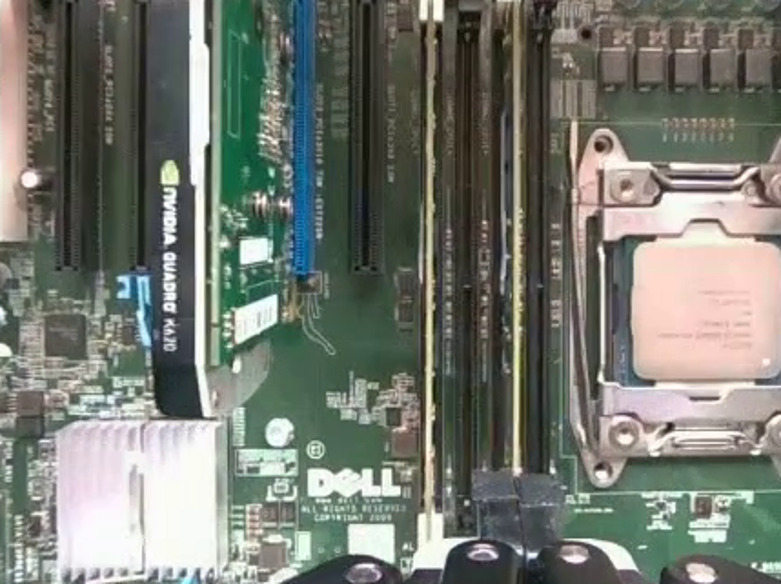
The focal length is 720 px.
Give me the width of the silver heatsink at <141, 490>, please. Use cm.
4.5
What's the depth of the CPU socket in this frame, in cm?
20.3
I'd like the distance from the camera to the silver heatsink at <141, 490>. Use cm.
19.5
